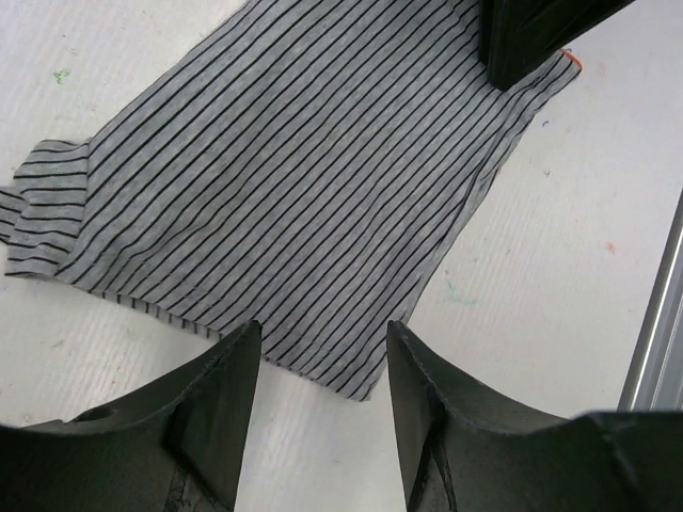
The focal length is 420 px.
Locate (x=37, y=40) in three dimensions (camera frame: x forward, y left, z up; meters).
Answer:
(0.177, 0.133, 0.094)

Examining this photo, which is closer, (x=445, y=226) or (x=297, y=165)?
(x=297, y=165)

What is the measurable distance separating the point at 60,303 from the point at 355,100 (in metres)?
0.17

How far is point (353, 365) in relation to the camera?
0.727 ft

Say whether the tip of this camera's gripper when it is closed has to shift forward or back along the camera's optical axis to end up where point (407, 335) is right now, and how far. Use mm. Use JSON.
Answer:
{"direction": "back", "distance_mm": 21}

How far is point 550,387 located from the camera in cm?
26.5

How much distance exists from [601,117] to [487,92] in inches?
3.56

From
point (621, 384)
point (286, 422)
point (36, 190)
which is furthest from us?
point (621, 384)

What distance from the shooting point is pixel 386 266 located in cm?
22.4

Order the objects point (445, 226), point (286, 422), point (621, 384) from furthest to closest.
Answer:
1. point (621, 384)
2. point (445, 226)
3. point (286, 422)

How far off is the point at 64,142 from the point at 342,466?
207 mm

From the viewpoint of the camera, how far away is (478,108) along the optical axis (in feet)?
0.80

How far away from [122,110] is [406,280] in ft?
0.53

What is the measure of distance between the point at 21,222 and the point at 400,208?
17.6 centimetres

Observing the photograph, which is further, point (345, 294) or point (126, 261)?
point (345, 294)

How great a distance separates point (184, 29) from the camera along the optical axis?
0.19 metres

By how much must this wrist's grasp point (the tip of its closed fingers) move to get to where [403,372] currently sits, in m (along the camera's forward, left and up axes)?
(-0.038, -0.023, -0.006)

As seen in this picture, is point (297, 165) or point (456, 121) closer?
point (297, 165)

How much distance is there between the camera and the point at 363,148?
0.22 meters

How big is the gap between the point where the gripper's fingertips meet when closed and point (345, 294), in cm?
7.0

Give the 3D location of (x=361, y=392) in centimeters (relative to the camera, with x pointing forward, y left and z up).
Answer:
(22.4, -0.7, -7.1)

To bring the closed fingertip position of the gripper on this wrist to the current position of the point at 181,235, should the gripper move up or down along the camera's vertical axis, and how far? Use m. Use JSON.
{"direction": "up", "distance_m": 0.036}

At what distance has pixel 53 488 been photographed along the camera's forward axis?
1.79 inches

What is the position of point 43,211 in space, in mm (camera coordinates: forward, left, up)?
(179, 133, 21)

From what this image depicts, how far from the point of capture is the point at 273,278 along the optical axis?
0.21 m

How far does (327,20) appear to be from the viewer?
213mm

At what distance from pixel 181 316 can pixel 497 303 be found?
17.8cm
